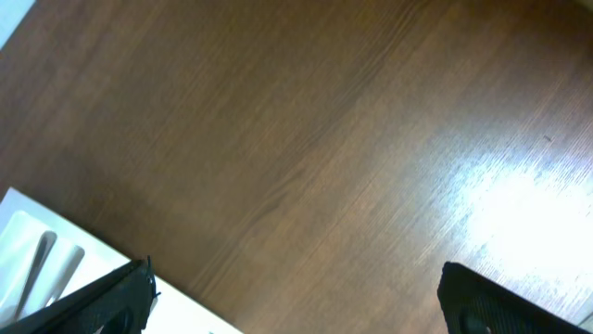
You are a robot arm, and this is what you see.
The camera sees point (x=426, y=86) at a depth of three hundred seventy-five millimetres.
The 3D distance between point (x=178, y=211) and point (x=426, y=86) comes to three hundred fifty-three millimetres.
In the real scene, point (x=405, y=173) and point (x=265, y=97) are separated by two hundred one millimetres, point to point.
